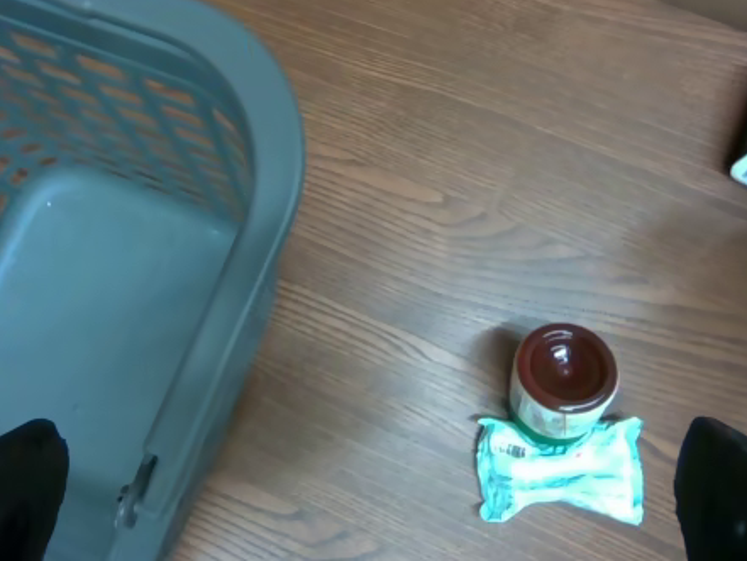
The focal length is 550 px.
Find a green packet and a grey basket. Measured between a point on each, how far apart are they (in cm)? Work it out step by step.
Green packet: pixel (583, 473), depth ~ 40.9 cm
Grey basket: pixel (56, 134), depth ~ 39.3 cm
Gap in the image plane ~ 45.9 cm
Depth gap = 40.9 - 39.3 = 1.6 cm
Distance = sqrt(gap in the image plane**2 + depth gap**2) = sqrt(45.9**2 + 1.6**2) = 45.9 cm
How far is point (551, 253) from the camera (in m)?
0.468
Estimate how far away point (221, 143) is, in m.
0.282
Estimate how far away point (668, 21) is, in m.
0.504
